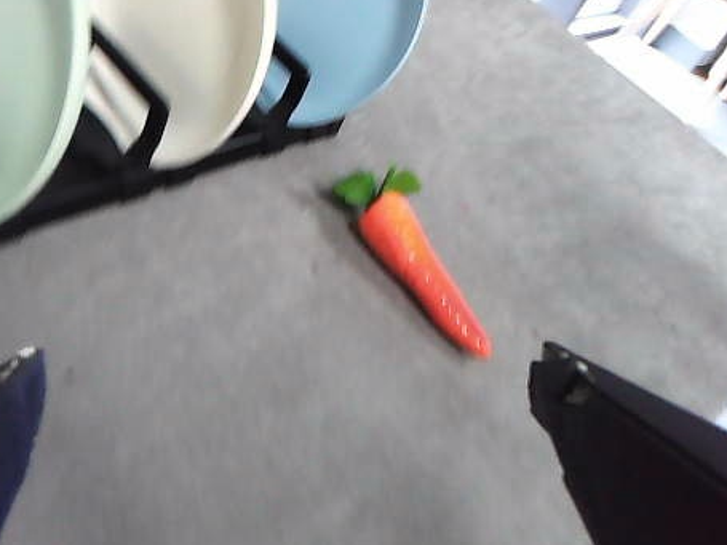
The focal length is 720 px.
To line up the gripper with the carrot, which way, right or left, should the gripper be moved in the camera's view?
Right

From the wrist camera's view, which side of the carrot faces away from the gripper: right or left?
Right

